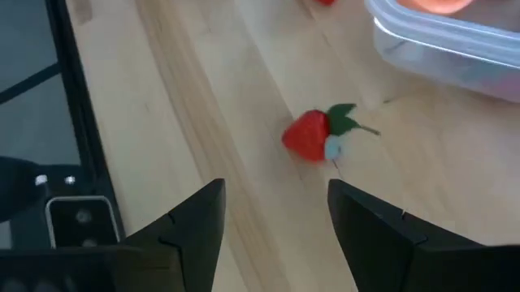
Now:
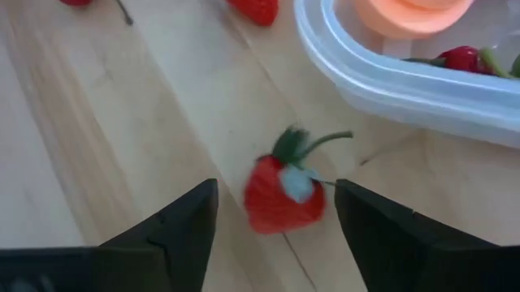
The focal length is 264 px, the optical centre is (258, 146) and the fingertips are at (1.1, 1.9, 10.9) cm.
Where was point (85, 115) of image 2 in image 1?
[191, 56]
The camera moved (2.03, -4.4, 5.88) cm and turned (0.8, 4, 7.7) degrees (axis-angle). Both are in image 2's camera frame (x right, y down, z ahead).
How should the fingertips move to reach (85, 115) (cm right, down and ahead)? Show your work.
Same point in image 1: (191, 56)
Lens distortion: small
With the camera's turn undone = (191, 56) rotated by (-0.8, -4, -7.7) degrees = (160, 69)
Parallax in x = 160 - 85 = 75 px
Pixels from centre = 160 - 258 = -98 px
Depth = (focal length × move right - pixels from centre × move ahead) / parallax = (264 × 2.03 - (-98) × 5.88) / 75 = (535.92 - (-576.24)) / 75 = 1112.16 / 75 = 14.8 cm
Right of the camera = (x - centre x) × depth / focal length = (85 - 258) × 14.8 / 264 = -9.7 cm
Down from the camera = (y - centre y) × depth / focal length = (115 - 146) × 14.8 / 264 = -1.7 cm
From the fingertips = (right, down, depth) - fingertips = (-9.7, -1.7, 14.8) - (1.1, 1.9, 10.9) = (-10.8, -3.6, 3.9) cm
If I closed now, would that point be between the fingertips? no
